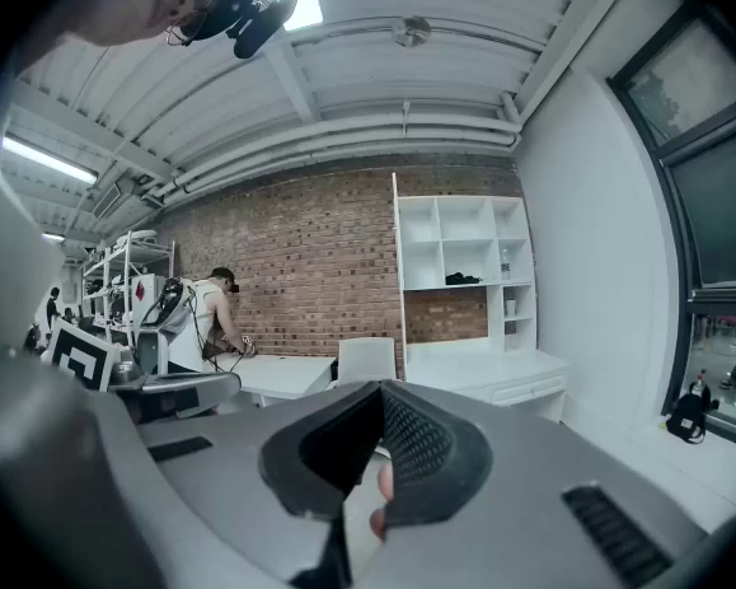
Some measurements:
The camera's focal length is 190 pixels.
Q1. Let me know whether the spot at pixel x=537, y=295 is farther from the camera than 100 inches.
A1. Nope.

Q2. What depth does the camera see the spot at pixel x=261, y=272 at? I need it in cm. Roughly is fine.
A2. 167 centimetres.

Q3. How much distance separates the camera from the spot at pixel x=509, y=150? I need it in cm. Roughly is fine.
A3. 127 centimetres.

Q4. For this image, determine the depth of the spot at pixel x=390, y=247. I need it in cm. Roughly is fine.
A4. 155 centimetres.

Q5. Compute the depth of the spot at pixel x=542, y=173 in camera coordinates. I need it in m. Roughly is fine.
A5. 1.09 metres.

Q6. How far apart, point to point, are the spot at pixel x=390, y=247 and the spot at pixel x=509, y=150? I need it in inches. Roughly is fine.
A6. 59 inches.

